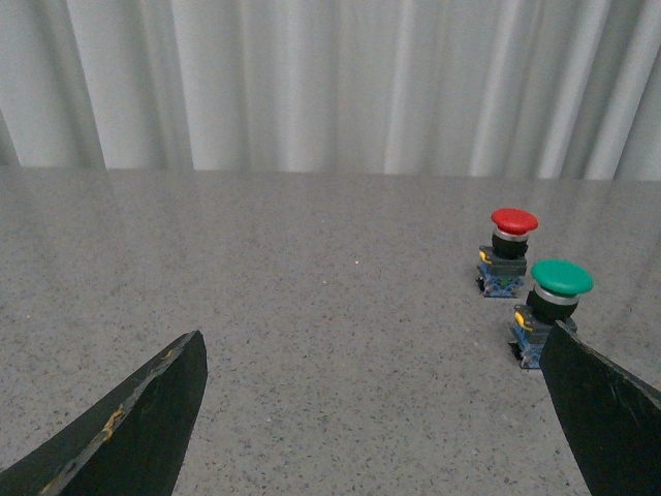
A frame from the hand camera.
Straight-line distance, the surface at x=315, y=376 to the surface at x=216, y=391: 6.8 cm.
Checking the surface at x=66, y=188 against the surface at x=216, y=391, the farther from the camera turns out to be the surface at x=66, y=188.
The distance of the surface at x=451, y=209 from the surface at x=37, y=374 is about 47.3 cm.
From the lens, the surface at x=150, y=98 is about 64.6 cm away.
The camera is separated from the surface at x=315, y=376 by 28.9 cm.
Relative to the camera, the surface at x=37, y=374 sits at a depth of 28.7 cm.
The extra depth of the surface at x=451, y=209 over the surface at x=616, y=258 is 10.5 cm.
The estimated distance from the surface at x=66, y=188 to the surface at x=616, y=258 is 71.3 cm.
